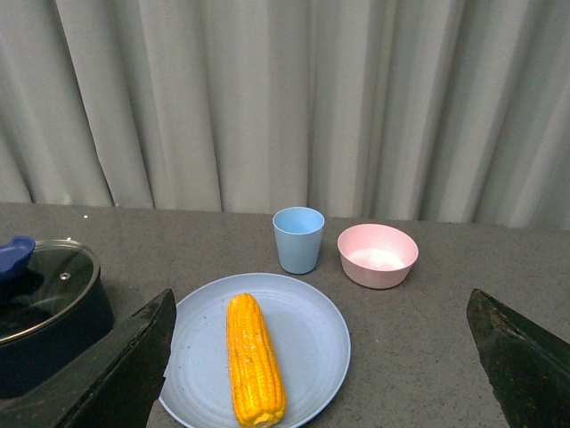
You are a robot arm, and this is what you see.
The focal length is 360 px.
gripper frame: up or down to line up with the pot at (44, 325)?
Move down.
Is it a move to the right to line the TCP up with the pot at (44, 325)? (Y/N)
N
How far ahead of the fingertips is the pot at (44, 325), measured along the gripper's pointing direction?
Something like 176 mm.
